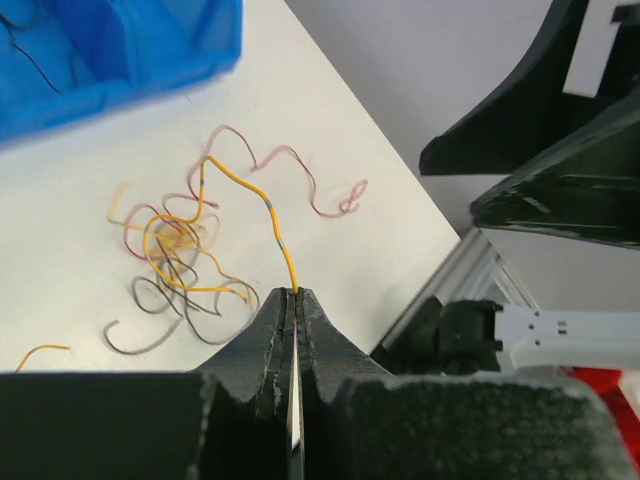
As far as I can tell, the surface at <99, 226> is 45.2 cm from the camera.
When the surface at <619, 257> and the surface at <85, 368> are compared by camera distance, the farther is the surface at <619, 257>.
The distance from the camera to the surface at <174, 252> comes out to 48.6 cm.
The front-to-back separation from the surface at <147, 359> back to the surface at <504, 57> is 19.7 cm.
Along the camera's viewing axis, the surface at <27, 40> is 47.6 cm out.
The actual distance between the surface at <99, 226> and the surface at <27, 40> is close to 23.5 cm.
